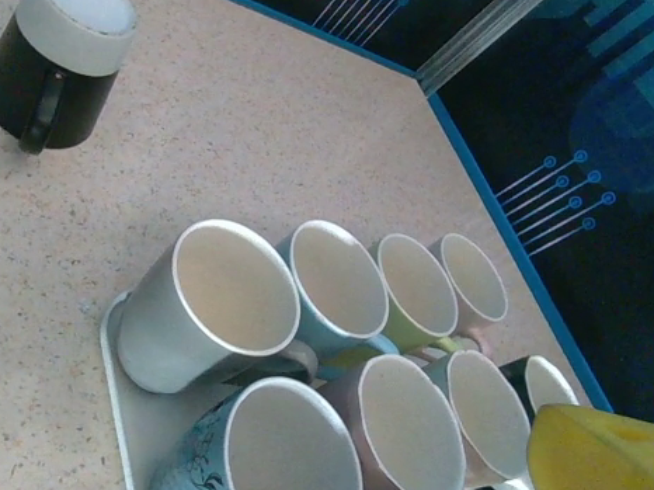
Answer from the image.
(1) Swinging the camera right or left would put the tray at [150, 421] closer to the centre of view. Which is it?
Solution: left
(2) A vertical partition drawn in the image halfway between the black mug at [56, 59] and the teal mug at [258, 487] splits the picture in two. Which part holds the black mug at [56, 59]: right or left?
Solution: left
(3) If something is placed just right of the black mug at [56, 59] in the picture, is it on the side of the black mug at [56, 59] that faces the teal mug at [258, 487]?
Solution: yes
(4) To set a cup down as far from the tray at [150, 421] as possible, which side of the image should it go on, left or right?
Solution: right
